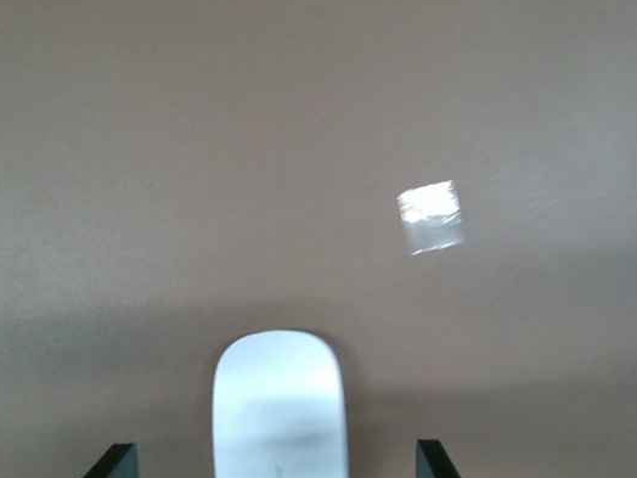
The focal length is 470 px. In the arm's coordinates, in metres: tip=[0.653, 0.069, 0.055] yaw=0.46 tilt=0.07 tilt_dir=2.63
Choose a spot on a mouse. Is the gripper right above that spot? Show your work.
Mouse: pixel (278, 401)
Where the gripper would land: (291, 405)
Gap right in the image ≈ -0.006 m
Gap up in the image ≈ 0.001 m
Image right, in the arm's axes = (cos(yaw), sin(yaw)) = (cos(0.46), sin(0.46)) = (0.896, 0.444)
Image up, in the arm's axes = (-sin(yaw), cos(yaw)) = (-0.444, 0.896)
Move = gap right × image right + gap up × image up = -0.006 × (0.896, 0.444) + 0.001 × (-0.444, 0.896) = (-0.006, -0.002) m
Target = tip + move = (0.653, 0.069) + (-0.006, -0.002) = (0.647, 0.067) m
Distance to move = √((-0.006)² + (-0.002)²) = 0.006 m
Lined up (within 0.02 m)? 0.006 < 0.02, so yes
